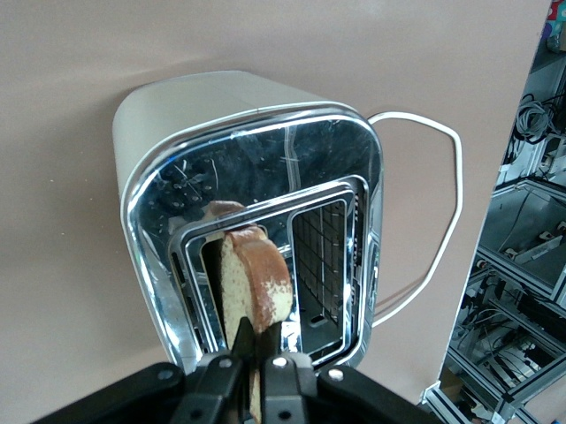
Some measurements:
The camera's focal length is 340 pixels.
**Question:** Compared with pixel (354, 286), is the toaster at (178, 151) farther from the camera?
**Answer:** nope

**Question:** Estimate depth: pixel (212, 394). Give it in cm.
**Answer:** 9.6 cm

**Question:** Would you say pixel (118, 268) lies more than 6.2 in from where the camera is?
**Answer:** yep

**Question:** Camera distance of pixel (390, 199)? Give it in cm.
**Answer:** 48.9 cm

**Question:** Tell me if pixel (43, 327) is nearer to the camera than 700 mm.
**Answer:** yep

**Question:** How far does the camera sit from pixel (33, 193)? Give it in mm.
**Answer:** 288 mm

